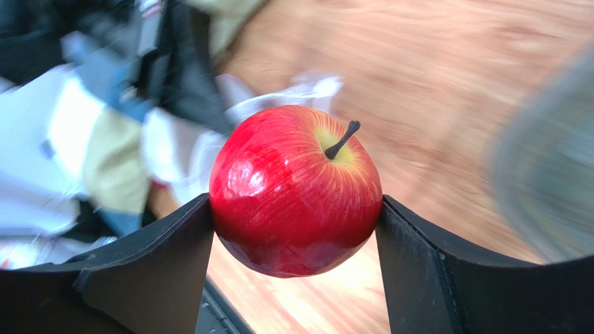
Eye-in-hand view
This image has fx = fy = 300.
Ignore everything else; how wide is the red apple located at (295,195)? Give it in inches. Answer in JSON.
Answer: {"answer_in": 3.0}
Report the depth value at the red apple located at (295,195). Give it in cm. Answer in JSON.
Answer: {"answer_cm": 11.4}
